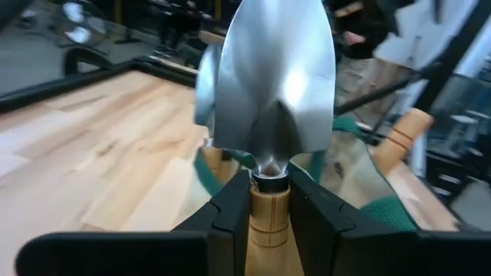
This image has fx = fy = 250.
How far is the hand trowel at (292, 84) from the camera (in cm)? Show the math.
Actual span ~ 4.6 cm
Edges: (216, 83), (334, 86)
Span in the image = sqrt((334 - 216)**2 + (86 - 83)**2) = 118 px
Depth = focal length * actual span / span in the image = 250 * 4.6 / 118 = 9.7 cm
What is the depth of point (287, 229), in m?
0.10
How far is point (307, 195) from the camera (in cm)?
7.9
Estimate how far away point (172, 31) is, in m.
4.14
